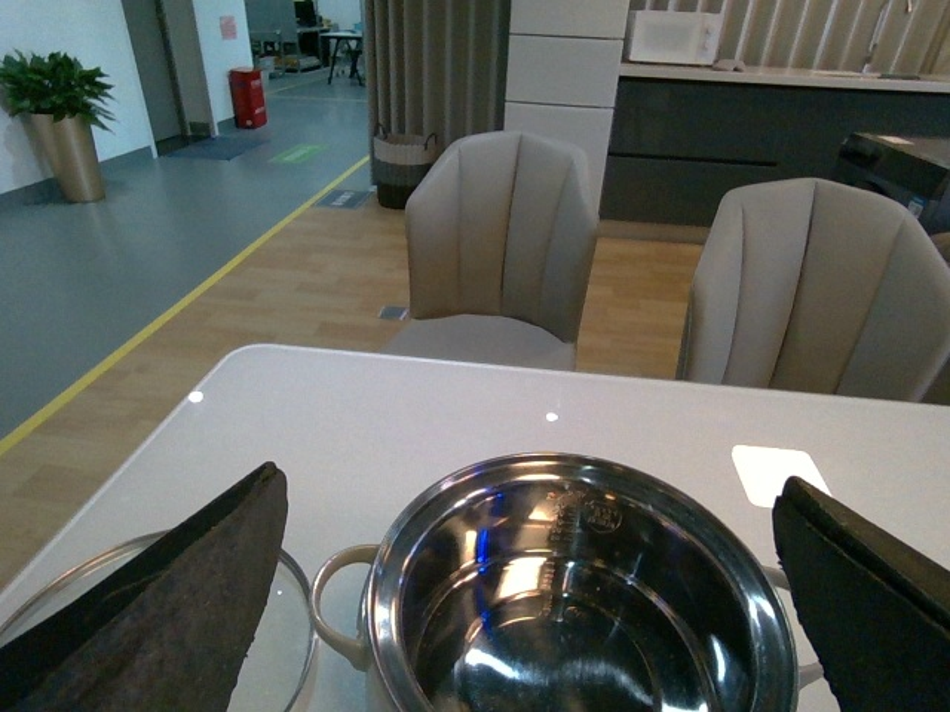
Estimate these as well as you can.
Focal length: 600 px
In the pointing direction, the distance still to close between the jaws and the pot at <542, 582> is 0.219 metres.
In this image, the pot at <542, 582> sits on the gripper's right.
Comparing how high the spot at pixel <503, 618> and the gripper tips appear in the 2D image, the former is lower.
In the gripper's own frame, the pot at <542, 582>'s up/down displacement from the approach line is 0.287 metres down.
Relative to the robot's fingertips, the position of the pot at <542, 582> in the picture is lower.
